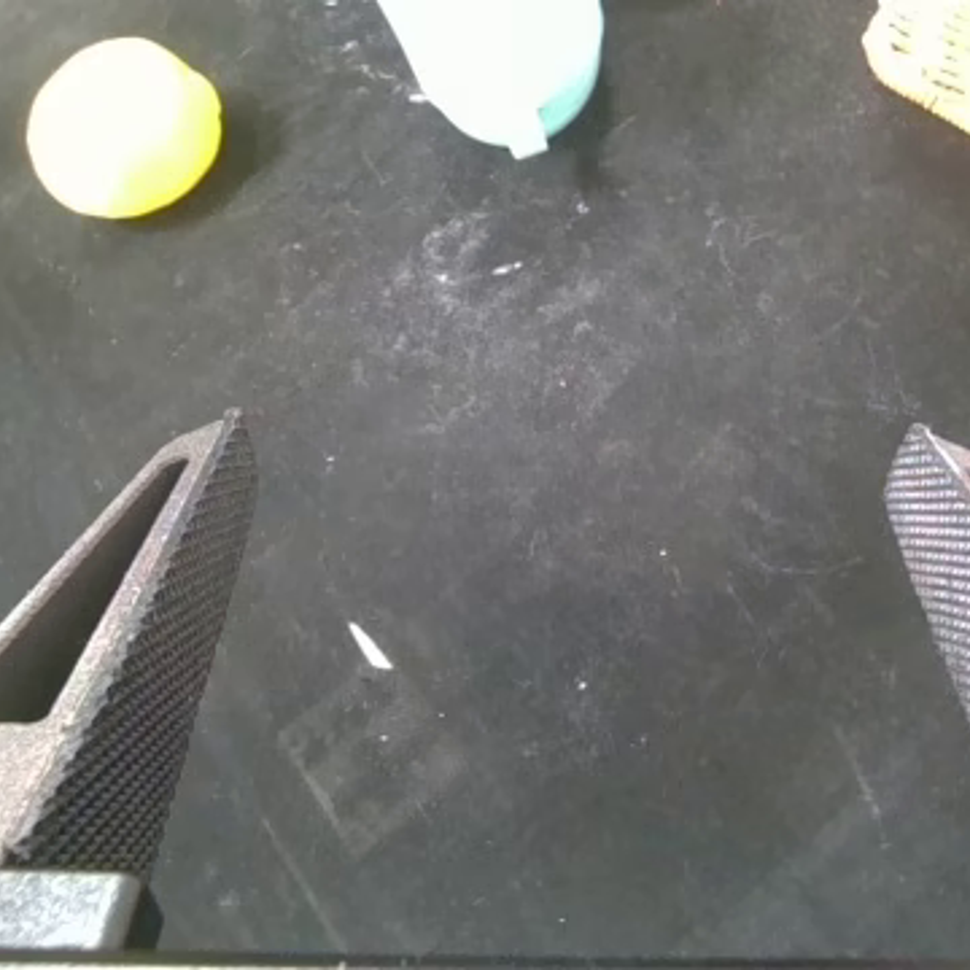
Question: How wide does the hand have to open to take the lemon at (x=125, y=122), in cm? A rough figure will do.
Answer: ~8 cm.

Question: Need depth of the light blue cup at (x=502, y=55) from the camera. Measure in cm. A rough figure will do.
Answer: ~30 cm.

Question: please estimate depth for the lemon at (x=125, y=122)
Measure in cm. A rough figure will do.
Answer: ~36 cm.

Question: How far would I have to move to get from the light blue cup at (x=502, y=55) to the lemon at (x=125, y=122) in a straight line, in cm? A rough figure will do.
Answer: ~17 cm.

